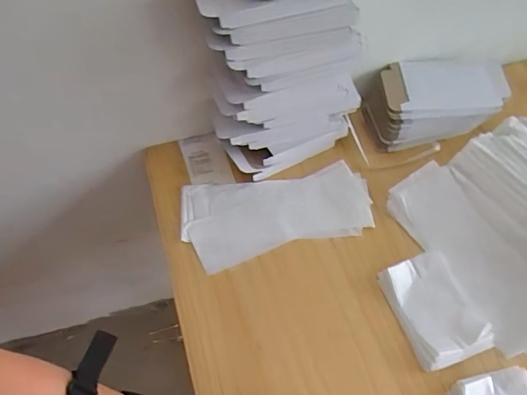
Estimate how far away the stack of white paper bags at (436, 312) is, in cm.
54.5
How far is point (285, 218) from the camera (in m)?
0.61
